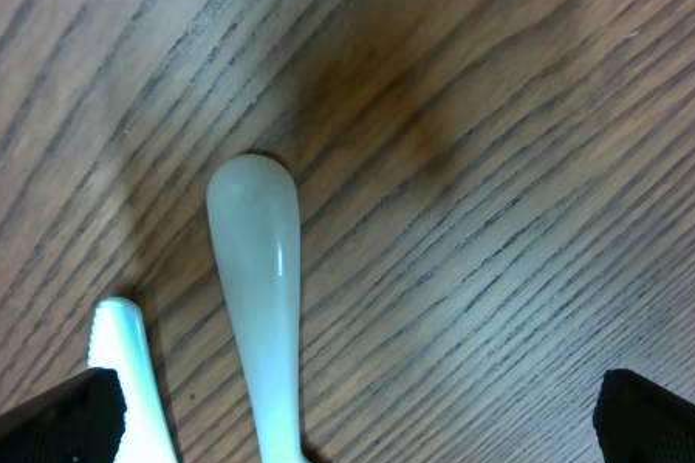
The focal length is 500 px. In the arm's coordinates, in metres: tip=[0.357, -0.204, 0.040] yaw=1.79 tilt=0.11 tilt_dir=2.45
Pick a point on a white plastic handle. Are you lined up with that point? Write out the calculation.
White plastic handle: pixel (254, 222)
Going straight down, the gripper lands at: (337, 279)
Error right in the picture ≈ -0.021 m
Error up in the picture ≈ 0.019 m
Picture right, in the arm's axes = (cos(yaw), sin(yaw)) = (cos(1.79), sin(1.79)) = (-0.217, 0.976)
Picture up, in the arm's axes = (-sin(yaw), cos(yaw)) = (-0.976, -0.217)
Move = error right · picture right + error up · picture up = -0.021 · (-0.217, 0.976) + 0.019 · (-0.976, -0.217) = (-0.014, -0.025) m
Goal = tip + move = (0.357, -0.204) + (-0.014, -0.025) = (0.343, -0.229) m
Length of the move = √((-0.014)² + (-0.025)²) = 0.029 m
Lined up (within 0.02 m)? 0.029 ≥ 0.02, so no
